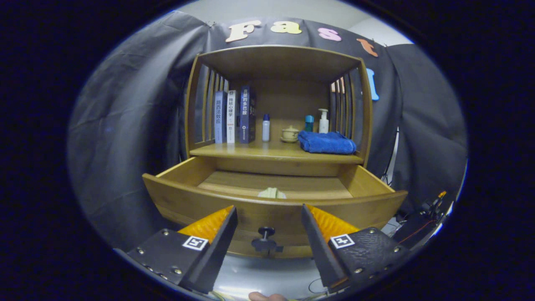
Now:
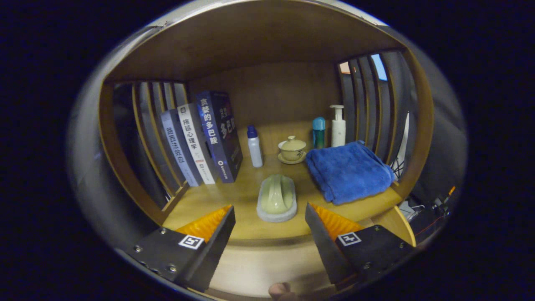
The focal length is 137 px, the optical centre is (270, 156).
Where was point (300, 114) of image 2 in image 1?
[299, 114]
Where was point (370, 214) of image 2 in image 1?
[335, 159]
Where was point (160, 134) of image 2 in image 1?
[212, 103]
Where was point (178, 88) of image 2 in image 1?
[225, 82]
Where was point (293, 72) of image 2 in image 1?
[299, 88]
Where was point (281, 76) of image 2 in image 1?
[292, 89]
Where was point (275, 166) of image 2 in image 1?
[276, 141]
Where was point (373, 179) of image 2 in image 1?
[337, 142]
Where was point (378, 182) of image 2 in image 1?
[342, 145]
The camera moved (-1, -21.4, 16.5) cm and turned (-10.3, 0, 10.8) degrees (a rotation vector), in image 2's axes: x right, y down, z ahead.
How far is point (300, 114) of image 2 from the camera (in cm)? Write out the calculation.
Same point in image 1: (299, 114)
Lens distortion: too large to triangulate
Estimated depth ≈ 42.5 cm
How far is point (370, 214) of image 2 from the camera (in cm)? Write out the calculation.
Same point in image 1: (335, 159)
Lens distortion: too large to triangulate
Estimated depth ≈ 18.3 cm
